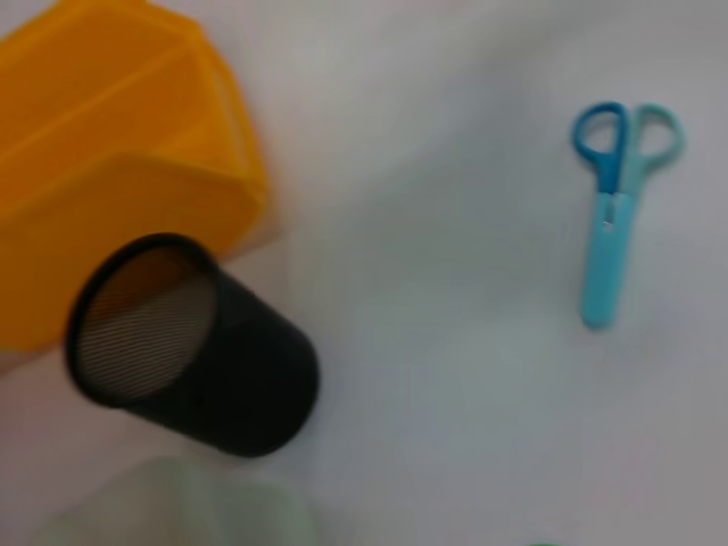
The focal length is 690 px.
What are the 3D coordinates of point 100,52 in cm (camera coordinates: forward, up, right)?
(43.5, 13.9, -15.9)

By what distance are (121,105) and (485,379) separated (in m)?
0.30

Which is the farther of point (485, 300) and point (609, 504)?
point (485, 300)

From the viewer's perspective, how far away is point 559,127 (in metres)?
0.38

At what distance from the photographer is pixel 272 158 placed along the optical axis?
18.06 inches

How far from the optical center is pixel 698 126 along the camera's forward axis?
0.35 m

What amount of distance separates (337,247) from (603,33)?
19.4 centimetres

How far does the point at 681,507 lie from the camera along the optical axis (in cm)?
28.6

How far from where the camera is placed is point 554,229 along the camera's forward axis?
1.177ft

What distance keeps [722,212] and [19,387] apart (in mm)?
429

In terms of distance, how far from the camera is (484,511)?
315 mm

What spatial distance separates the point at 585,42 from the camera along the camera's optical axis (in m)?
0.40

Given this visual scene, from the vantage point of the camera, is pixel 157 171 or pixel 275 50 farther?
pixel 275 50

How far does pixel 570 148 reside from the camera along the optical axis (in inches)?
14.72

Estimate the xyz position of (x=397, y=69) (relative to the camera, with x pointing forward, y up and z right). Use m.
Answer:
(0.446, 0.132, 0.027)

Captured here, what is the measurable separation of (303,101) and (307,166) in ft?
0.18

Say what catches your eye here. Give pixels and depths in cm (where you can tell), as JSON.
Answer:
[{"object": "yellow can", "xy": [114, 172], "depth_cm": 34.5}, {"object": "pen holder", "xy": [189, 342]}, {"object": "scissors", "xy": [619, 205], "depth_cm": 34.2}]
